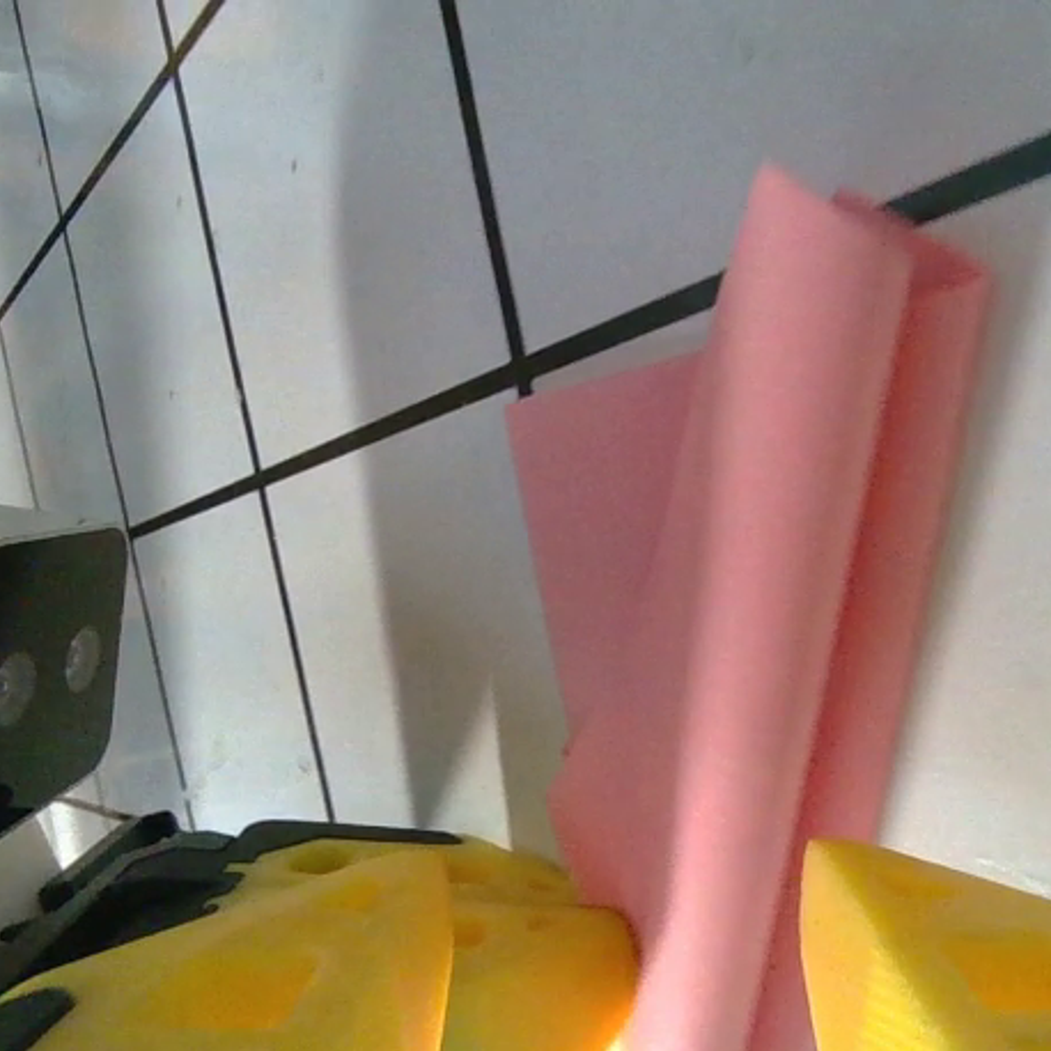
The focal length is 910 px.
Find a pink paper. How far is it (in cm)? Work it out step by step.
Location: (680, 457)
Endpoints: (633, 926), (783, 174)
Size in the image = √((783 − 633)² + (926 − 174)²) = 767 px
Actual size ≈ 10.8 cm
Distance from the camera = focal length × actual size / size in the image = 910 × 10.8 / 767 = 12.8 cm
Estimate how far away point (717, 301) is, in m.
0.11
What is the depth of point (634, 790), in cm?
13.8
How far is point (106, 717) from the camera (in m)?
0.16
